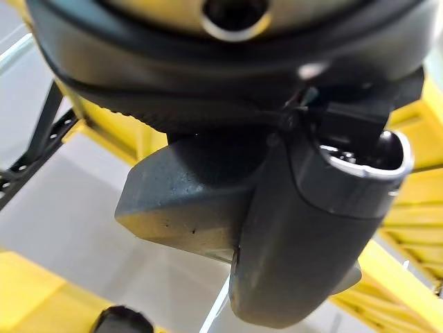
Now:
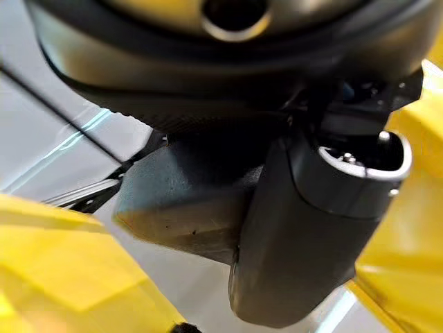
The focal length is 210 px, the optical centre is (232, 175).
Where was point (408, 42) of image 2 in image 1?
on the gripper
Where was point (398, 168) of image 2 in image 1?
on the gripper
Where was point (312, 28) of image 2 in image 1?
on the gripper
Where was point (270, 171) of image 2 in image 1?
on the gripper
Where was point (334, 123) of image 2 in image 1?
on the gripper
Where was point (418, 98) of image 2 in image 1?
on the gripper
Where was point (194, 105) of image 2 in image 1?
on the gripper
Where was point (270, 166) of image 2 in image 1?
on the gripper
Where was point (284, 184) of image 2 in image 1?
on the gripper
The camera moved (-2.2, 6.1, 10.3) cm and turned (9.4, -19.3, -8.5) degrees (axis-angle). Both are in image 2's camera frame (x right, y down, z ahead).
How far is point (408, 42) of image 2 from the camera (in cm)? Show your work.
Same point in image 1: it moves with the camera, so can't triangulate
Depth by eye ≈ 4.3 cm
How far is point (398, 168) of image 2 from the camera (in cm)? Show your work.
Same point in image 1: it moves with the camera, so can't triangulate
Depth by eye ≈ 5.4 cm
